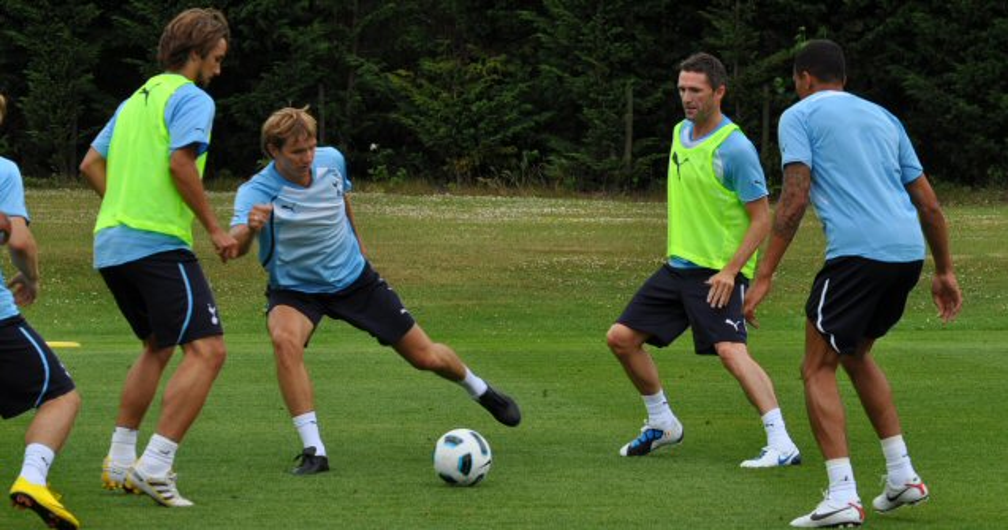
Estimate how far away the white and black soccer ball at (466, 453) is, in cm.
1678.1
